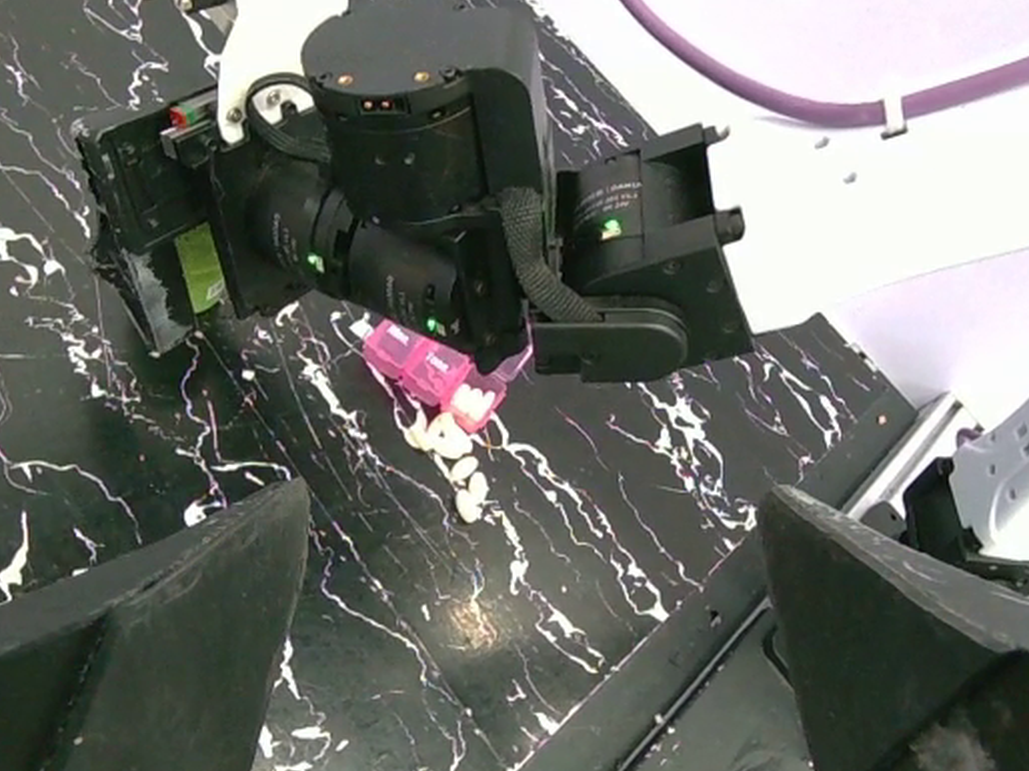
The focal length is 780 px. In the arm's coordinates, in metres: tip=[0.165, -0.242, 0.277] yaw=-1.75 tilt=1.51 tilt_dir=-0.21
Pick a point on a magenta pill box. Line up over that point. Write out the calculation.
Magenta pill box: pixel (423, 363)
Spot straight below the gripper: (271, 765)
Error right in the picture ≈ 0.039 m
Error up in the picture ≈ 0.223 m
Picture right, in the arm's axes = (cos(yaw), sin(yaw)) = (cos(-1.75), sin(-1.75)) = (-0.178, -0.984)
Picture up, in the arm's axes = (-sin(yaw), cos(yaw)) = (0.984, -0.178)
Move = error right * picture right + error up * picture up = 0.039 * (-0.178, -0.984) + 0.223 * (0.984, -0.178) = (0.212, -0.078) m
Goal = tip + move = (0.165, -0.242) + (0.212, -0.078) = (0.377, -0.320) m
Length of the move = sqrt(0.212^2 + (-0.078)^2) = 0.226 m
Already lined up (within 0.02 m)? 0.226 >= 0.02, so no
